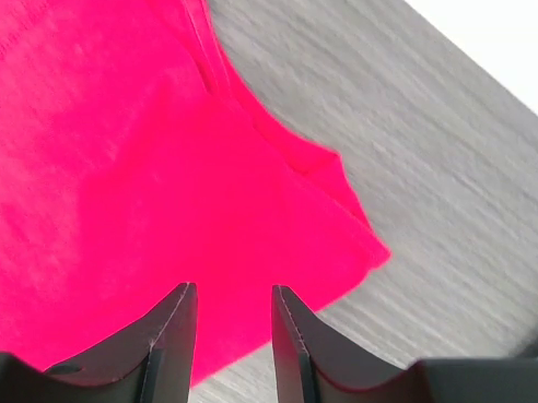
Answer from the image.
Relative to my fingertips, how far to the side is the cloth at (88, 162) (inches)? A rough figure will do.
Left: 3 inches
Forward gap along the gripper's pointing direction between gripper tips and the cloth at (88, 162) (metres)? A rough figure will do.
~0.08 metres
